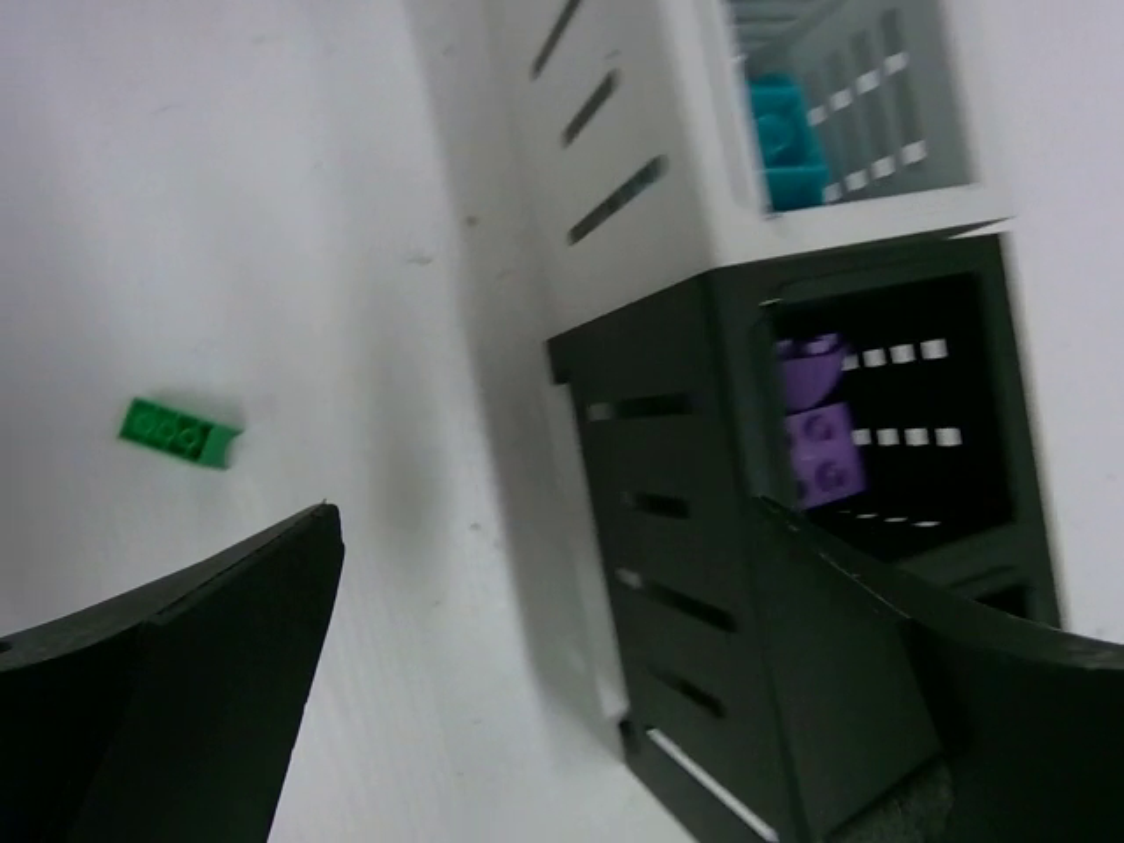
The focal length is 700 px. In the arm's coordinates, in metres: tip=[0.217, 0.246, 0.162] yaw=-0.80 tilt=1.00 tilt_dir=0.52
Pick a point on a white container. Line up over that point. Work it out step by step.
White container: pixel (626, 88)
Spot straight below the gripper: (432, 501)
Error right in the picture ≈ 0.034 m
Error up in the picture ≈ 0.119 m
Picture right, in the arm's axes = (cos(yaw), sin(yaw)) = (cos(-0.80), sin(-0.80)) = (0.697, -0.717)
Picture up, in the arm's axes = (-sin(yaw), cos(yaw)) = (0.717, 0.697)
Move = error right × picture right + error up × picture up = 0.034 × (0.697, -0.717) + 0.119 × (0.717, 0.697) = (0.109, 0.059) m
Target = tip + move = (0.217, 0.246) + (0.109, 0.059) = (0.326, 0.305) m
Length of the move = √(0.109² + 0.059²) = 0.124 m
Lined up before moving (within 0.02 m)? 0.124 ≥ 0.02, so no
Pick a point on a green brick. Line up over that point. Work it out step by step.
Green brick: pixel (162, 429)
Spot straight below the gripper: (432, 501)
Error right in the picture ≈ -0.094 m
Error up in the picture ≈ 0.026 m
Picture right, in the arm's axes = (cos(yaw), sin(yaw)) = (cos(-0.80), sin(-0.80)) = (0.697, -0.717)
Picture up, in the arm's axes = (-sin(yaw), cos(yaw)) = (0.717, 0.697)
Move = error right × picture right + error up × picture up = -0.094 × (0.697, -0.717) + 0.026 × (0.717, 0.697) = (-0.047, 0.086) m
Target = tip + move = (0.217, 0.246) + (-0.047, 0.086) = (0.170, 0.332) m
Length of the move = √((-0.047)² + 0.086²) = 0.098 m
Lined up before moving (within 0.02 m)? 0.098 ≥ 0.02, so no
